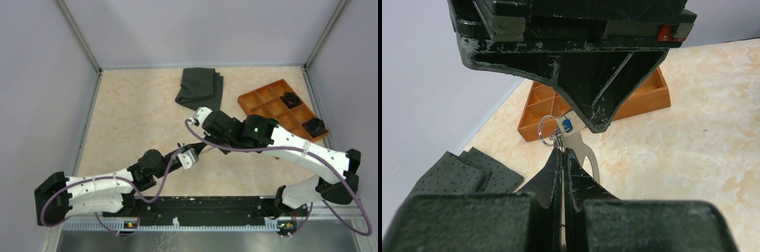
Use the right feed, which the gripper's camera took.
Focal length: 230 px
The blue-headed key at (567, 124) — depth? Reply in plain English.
Around 6 inches.
